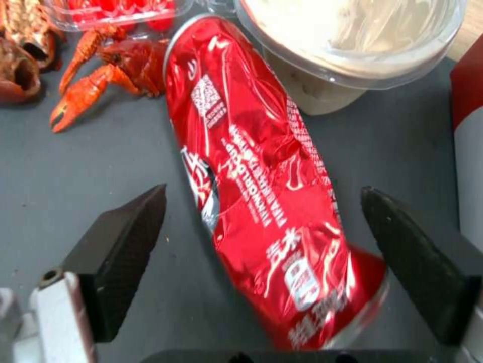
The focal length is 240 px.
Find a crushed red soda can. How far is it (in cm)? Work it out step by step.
Location: (260, 184)
Edge pixels: (203, 219), (318, 154)
Size in pixels = sqrt((318 - 203)^2 + (219 - 154)^2) = 132 px
Actual size ≈ 6.1 cm
Distance from the camera = focal length * actual size / size in pixels = 240 * 6.1 / 132 = 11.1 cm
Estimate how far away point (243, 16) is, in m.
0.143
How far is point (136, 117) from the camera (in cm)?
17.9
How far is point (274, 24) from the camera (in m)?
0.135
